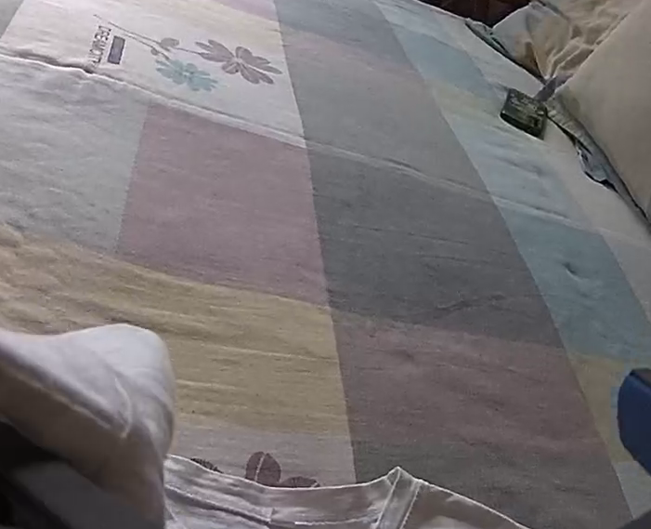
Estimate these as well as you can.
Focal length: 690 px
Q1. Tell me which of the spot at column 27, row 18 and the spot at column 59, row 503 is more distant from the lens.
A1. spot at column 27, row 18

Q2. Can you tell how far the spot at column 409, row 509 is from the camera in m?
A2. 0.422

Q3. How far back from the lens is the spot at column 305, row 271 in m?
A3. 0.571

Q4. What is the direct line distance between the spot at column 59, row 503 and the spot at column 305, row 271 in m?
A4. 0.494

Q5. Please tell me the depth of the spot at column 60, row 177 as seen from the camera. (Unit: m)
A5. 0.527

Q6. So how far away from us is the spot at column 195, row 284 in this picture in m?
A6. 0.510

Q7. the depth at the spot at column 407, row 280 in m?
A7. 0.618

